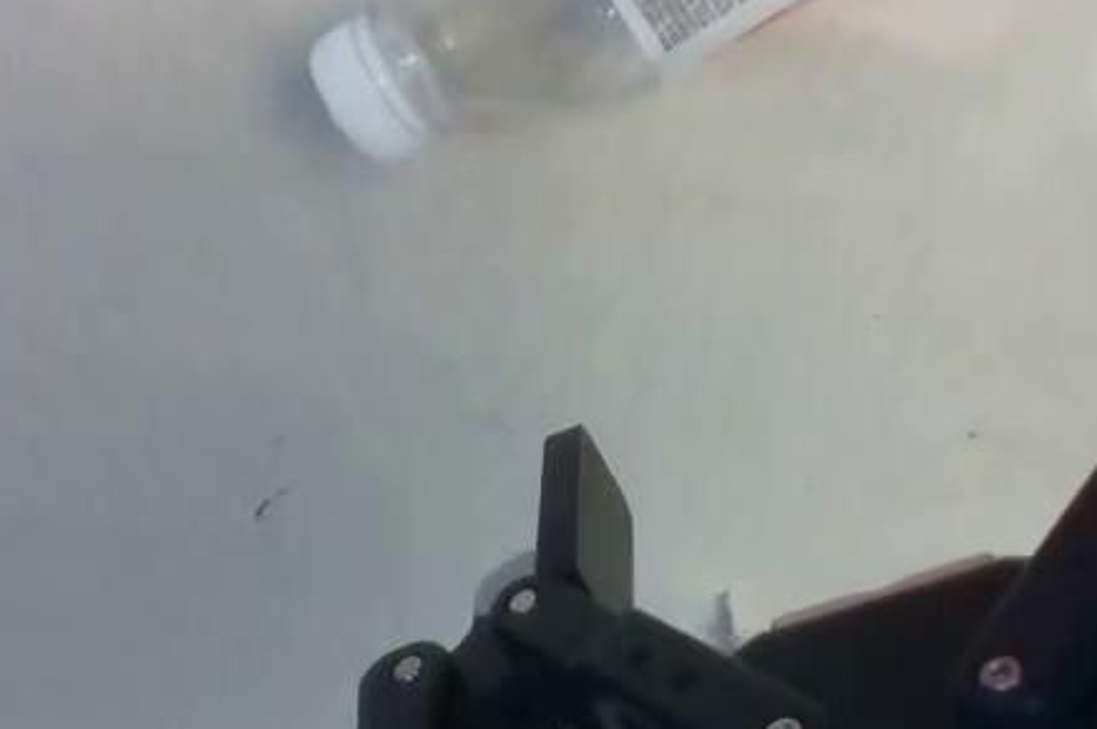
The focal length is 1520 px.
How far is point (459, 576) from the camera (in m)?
0.514
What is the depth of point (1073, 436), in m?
0.498
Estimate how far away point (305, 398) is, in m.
0.460
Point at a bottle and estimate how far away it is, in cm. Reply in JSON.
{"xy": [552, 28], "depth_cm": 39.3}
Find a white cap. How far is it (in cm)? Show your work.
Position in the image: (378, 116)
Endpoints: (330, 115), (393, 78)
Apparent size = sqrt((393 - 330)^2 + (115 - 78)^2) = 73 px
Real size ≈ 1.7 cm
Depth = focal length * real size / apparent size = 1520 * 1.7 / 73 = 35.4 cm
